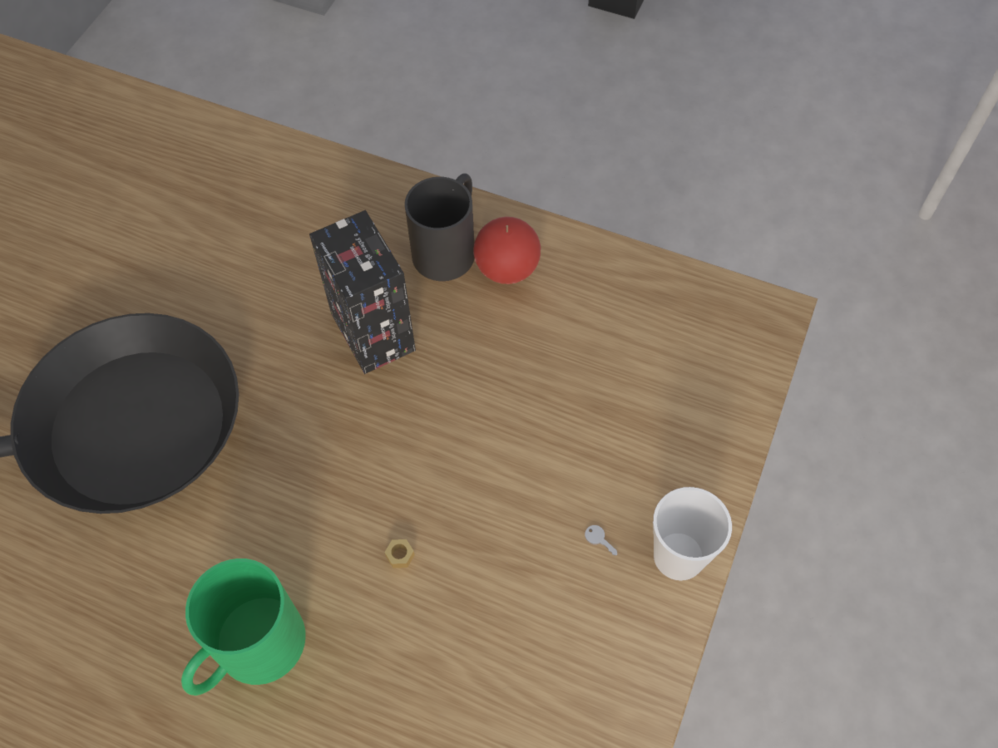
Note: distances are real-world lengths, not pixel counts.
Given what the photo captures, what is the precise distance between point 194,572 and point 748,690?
108.2cm

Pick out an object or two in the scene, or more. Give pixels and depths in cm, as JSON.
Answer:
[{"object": "mug", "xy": [441, 210], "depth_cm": 124.3}, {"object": "nut", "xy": [397, 546], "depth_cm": 107.4}]

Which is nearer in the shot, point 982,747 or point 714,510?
point 714,510

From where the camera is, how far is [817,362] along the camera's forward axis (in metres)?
2.100

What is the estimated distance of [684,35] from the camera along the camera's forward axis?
255.3 cm

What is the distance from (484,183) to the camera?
2.333 m

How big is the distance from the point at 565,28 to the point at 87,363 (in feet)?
5.702

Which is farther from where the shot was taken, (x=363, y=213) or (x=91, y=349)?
(x=91, y=349)

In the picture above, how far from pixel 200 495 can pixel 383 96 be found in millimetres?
1561

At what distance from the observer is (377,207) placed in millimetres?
1298

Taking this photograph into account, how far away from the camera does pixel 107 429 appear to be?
1147mm

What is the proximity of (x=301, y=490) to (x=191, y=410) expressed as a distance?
0.527ft

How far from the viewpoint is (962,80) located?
2472 mm

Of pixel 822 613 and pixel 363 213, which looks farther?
pixel 822 613

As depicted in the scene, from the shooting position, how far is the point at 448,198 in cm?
122.1

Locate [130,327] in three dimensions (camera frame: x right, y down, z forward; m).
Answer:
(-0.414, -0.053, 1.176)

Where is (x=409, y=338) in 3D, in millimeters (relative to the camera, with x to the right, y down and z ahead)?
(-100, -39, 1168)

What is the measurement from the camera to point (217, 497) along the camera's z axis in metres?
1.111
